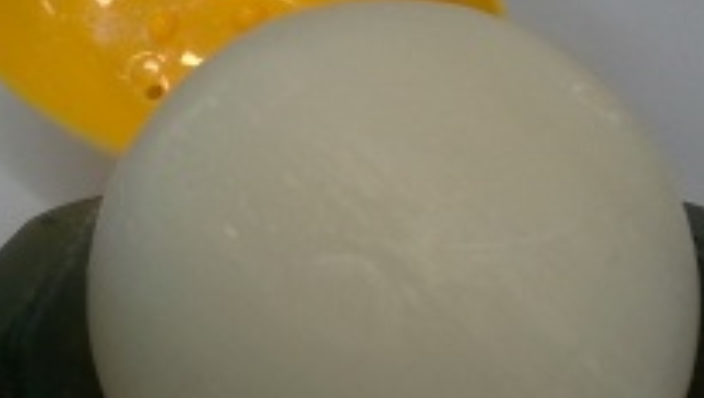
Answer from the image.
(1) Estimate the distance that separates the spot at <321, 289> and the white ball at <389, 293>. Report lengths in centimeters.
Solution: about 0.6 centimeters
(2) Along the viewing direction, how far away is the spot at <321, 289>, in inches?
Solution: about 2.7 inches
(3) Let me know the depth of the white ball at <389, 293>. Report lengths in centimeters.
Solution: about 6.9 centimeters
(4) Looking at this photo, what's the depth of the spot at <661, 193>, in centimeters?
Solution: about 7.7 centimeters
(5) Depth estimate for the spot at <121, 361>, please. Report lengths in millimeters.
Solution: about 75 millimeters
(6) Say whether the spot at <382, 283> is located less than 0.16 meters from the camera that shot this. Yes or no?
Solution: yes
